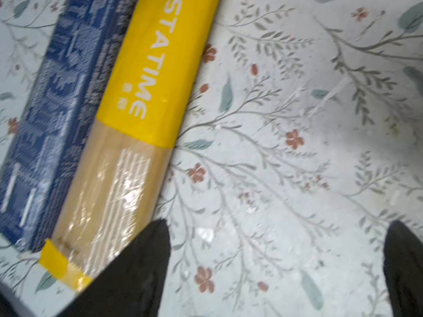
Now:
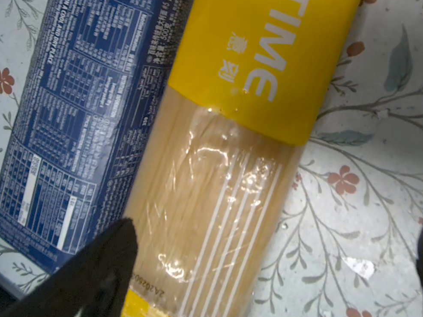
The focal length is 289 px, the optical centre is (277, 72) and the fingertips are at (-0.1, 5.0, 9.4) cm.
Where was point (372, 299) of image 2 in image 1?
[212, 258]
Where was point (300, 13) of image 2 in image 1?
[158, 68]
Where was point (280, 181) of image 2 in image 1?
[151, 171]
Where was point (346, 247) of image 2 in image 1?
[197, 220]
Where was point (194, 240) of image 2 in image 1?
[98, 213]
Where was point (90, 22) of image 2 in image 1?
[55, 81]
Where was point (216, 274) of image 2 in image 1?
[109, 236]
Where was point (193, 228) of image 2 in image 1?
[98, 206]
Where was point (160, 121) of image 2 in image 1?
[89, 139]
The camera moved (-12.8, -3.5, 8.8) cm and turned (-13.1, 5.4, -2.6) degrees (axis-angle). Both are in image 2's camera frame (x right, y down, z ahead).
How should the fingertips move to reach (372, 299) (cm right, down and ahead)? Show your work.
Same point in image 1: (212, 258)
Lens distortion: small
With the camera's turn undone = (212, 258) rotated by (13.1, -5.4, 2.6) degrees = (185, 175)
Disparity in x = 185 - 372 = -187 px
Pixels from centre = 185 - 277 = -92 px
Depth = (focal length * move right - pixels from centre * move ahead) / disparity = (289 * (-12.8) - (-92) * 8.8) / (-187) = (-3699.2 - (-809.6)) / (-187) = -2889.6 / (-187) = 15.5 cm
Right of the camera: about 5.2 cm
Down from the camera: about 11.4 cm
Offset = (right, down, depth) - fingertips = (5.2, 11.4, 15.5) - (-0.1, 5.0, 9.4) = (5.3, 6.4, 6.1) cm
If I closed now, would that point be between the fingertips? no
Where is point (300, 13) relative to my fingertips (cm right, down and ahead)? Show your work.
Same point in image 1: (158, 68)
Lens distortion: small
With the camera's turn undone = (158, 68) rotated by (13.1, -5.4, 2.6) degrees = (122, -8)
Disparity in x = 122 - 300 = -178 px
Pixels from centre = 122 - 277 = -155 px
Depth = (focal length * move right - pixels from centre * move ahead) / disparity = (289 * (-12.8) - (-155) * 8.8) / (-178) = (-3699.2 - (-1364)) / (-178) = -2335.2 / (-178) = 13.1 cm
Right of the camera: about 1.1 cm
Down from the camera: about -2.5 cm
Offset = (right, down, depth) - fingertips = (1.1, -2.5, 13.1) - (-0.1, 5.0, 9.4) = (1.2, -7.5, 3.7) cm
If I closed now, would that point be between the fingertips? no
